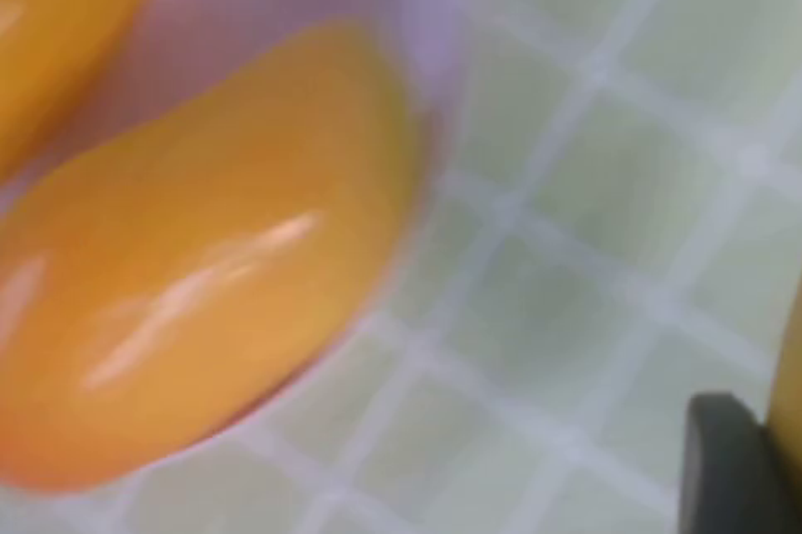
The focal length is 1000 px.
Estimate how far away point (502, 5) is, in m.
0.261
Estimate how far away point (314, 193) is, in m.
0.209
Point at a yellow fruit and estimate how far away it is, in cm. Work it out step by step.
Location: (190, 261)
Endpoints: (121, 137), (264, 394)
Size in pixels = √((264 - 121)² + (394 - 137)²) = 294 px
True size ≈ 6.3 cm
Distance = focal length × true size / size in pixels = 1000 × 6.3 / 294 = 21.4 cm
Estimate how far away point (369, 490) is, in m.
0.264
